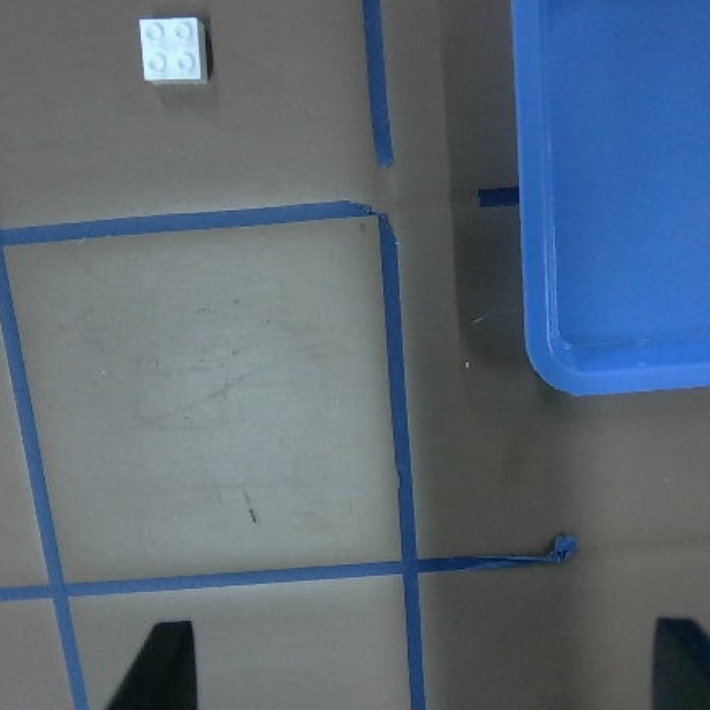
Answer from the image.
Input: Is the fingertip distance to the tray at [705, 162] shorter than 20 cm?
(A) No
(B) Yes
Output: (A) No
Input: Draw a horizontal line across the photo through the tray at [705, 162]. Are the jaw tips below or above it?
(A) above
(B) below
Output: (B) below
